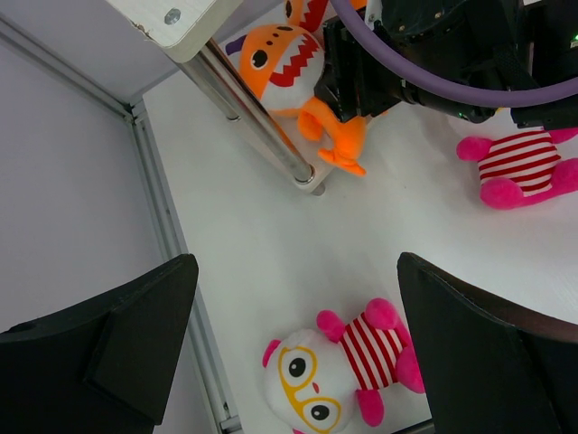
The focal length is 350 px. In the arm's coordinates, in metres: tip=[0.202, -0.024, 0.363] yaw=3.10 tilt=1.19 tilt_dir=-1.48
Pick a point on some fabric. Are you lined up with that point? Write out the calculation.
Fabric: at (372, 350)
Where the gripper would land if lowered vertically: (379, 303)
Gap right in the image ≈ -0.011 m
Gap up in the image ≈ -0.051 m
Image right, in the arm's axes = (cos(yaw), sin(yaw)) = (cos(3.10), sin(3.10)) = (-0.999, 0.042)
Image up, in the arm's axes = (-sin(yaw), cos(yaw)) = (-0.042, -0.999)
Move = gap right × image right + gap up × image up = -0.011 × (-0.999, 0.042) + (-0.051) × (-0.042, -0.999) = (0.013, 0.050) m
Goal = tip + move = (0.202, -0.024) + (0.013, 0.050) = (0.215, 0.026) m
Length of the move = √(0.013² + 0.050²) = 0.052 m
Lined up (within 0.02 m)? 0.052 ≥ 0.02, so no
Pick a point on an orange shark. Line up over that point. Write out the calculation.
Orange shark: at (282, 56)
Where the gripper would land if lowered vertically: (379, 303)
Gap right in the image ≈ -0.078 m
Gap up in the image ≈ 0.276 m
Image right, in the arm's axes = (cos(yaw), sin(yaw)) = (cos(3.10), sin(3.10)) = (-0.999, 0.042)
Image up, in the arm's axes = (-sin(yaw), cos(yaw)) = (-0.042, -0.999)
Move = gap right × image right + gap up × image up = -0.078 × (-0.999, 0.042) + 0.276 × (-0.042, -0.999) = (0.066, -0.279) m
Goal = tip + move = (0.202, -0.024) + (0.066, -0.279) = (0.268, -0.303) m
Length of the move = √(0.066² + (-0.279)²) = 0.287 m
Lined up to begin with (within 0.02 m)? 0.287 ≥ 0.02, so no
